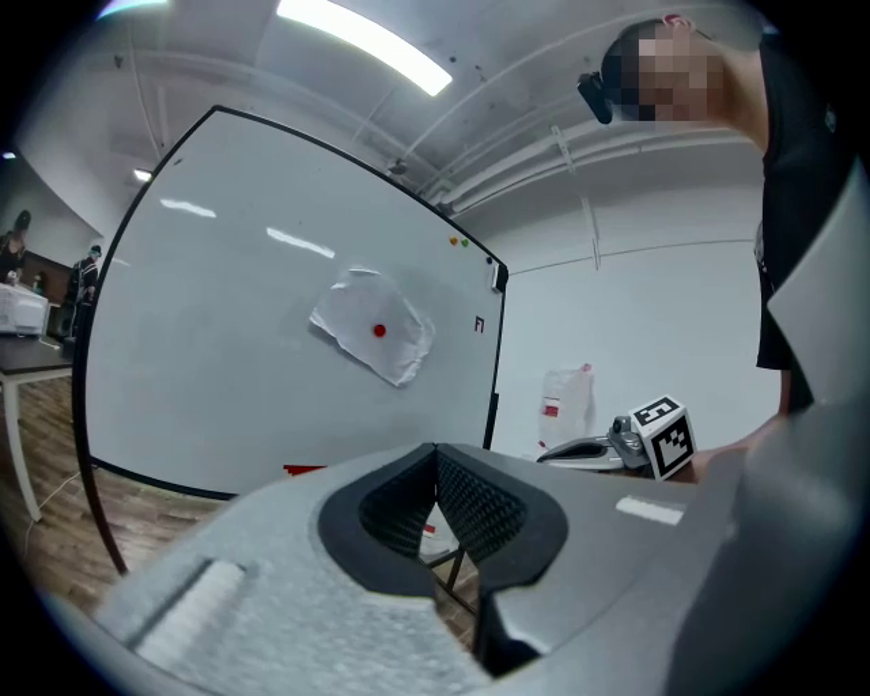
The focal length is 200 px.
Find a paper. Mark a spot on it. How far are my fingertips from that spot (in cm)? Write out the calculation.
Where the fingertips would meet: pixel (448, 440), depth ≈ 11.0 cm
Paper: pixel (398, 352), depth ≈ 53.3 cm
Ahead = object depth - fingertip depth = 53.3 - 11.0 = 42.3 cm
Right of the fingertips ≈ -10.1 cm
Down from the fingertips ≈ -3.5 cm
Total distance = √(ahead² + right² + down²) = √(42.3² + (-10.1)² + (-3.5)²) = 43.6 cm
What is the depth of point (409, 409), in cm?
55.9
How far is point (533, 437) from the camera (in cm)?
124.1
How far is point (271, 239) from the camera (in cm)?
34.5
